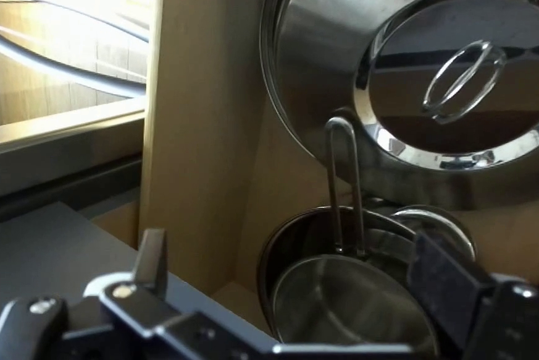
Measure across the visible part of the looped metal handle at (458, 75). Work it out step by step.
Actual size ≈ 4.0 cm
Edge pixels: (445, 62), (482, 99)
Size in pixels = √((482 − 445)² + (99 − 62)²) = 52 px
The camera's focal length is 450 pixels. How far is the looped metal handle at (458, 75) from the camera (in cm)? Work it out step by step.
Depth = focal length × actual size ÷ size in pixels = 450 × 4.0 ÷ 52 = 34.6 cm
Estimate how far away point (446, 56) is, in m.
0.350
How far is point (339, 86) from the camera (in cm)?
38.9
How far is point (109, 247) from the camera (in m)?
0.355
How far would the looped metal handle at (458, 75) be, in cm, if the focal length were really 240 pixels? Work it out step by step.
Depth = focal length × actual size ÷ size in pixels = 240 × 4.0 ÷ 52 = 18.5 cm
